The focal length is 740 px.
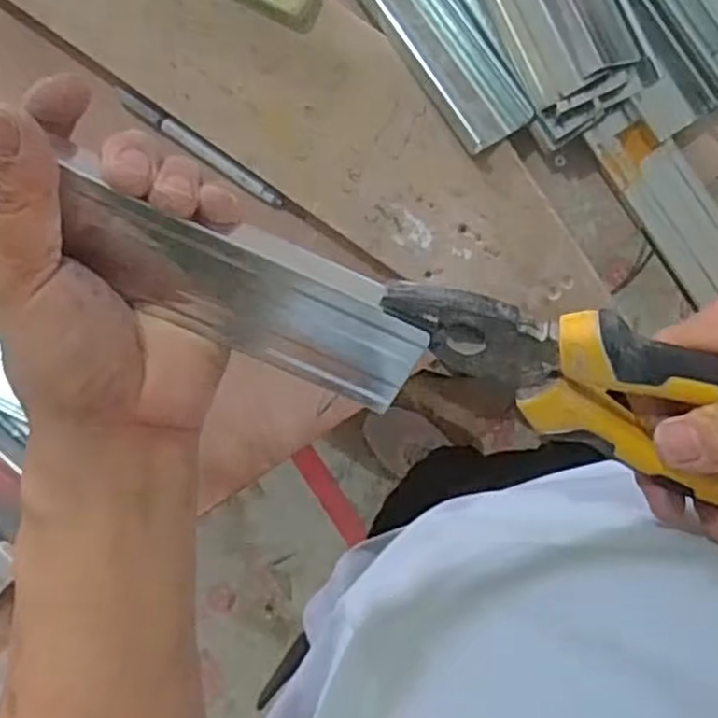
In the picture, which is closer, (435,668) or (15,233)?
(15,233)

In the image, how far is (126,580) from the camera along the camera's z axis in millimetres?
289

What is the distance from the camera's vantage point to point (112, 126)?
53.5cm

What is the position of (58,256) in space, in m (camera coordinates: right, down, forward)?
(-0.105, -0.037, 0.268)

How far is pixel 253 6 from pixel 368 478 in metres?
0.909

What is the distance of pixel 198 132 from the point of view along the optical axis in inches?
20.09

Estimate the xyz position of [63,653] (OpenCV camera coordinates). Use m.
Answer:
(-0.105, 0.104, 0.285)

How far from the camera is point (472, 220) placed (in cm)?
48.6

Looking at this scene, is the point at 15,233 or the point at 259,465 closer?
the point at 15,233

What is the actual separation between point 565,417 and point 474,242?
0.753ft

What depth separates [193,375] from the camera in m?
0.286

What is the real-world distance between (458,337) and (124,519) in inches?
5.52

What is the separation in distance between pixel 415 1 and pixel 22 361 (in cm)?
35.7

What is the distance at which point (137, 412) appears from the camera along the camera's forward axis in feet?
0.922

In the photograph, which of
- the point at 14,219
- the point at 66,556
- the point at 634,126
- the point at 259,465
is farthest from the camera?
the point at 259,465

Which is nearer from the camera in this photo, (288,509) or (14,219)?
(14,219)

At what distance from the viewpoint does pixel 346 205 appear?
49.9 cm

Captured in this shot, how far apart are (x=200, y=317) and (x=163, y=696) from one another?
0.142 meters

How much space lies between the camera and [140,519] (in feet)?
0.954

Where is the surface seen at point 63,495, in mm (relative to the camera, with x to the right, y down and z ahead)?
(-103, 47, 277)

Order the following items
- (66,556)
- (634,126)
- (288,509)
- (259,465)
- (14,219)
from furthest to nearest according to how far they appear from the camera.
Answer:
(288,509)
(259,465)
(634,126)
(66,556)
(14,219)

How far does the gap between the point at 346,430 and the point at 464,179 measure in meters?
0.847

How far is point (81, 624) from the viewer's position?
28.5cm
